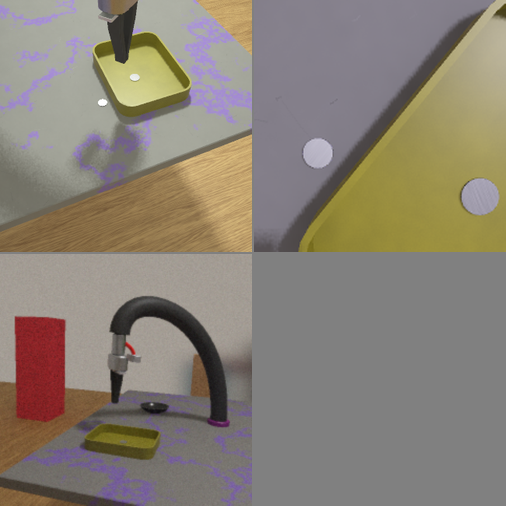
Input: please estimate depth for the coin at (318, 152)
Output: 26.2 cm or so.
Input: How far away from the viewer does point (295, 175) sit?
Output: That's 26.4 cm.
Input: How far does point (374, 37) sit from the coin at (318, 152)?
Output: About 8.3 cm.
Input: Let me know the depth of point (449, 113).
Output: Roughly 26.2 cm.
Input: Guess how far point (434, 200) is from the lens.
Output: 26.4 cm, roughly.
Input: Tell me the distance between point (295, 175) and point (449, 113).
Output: My estimate is 10.8 cm.
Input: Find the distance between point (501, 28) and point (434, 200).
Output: 11.7 cm
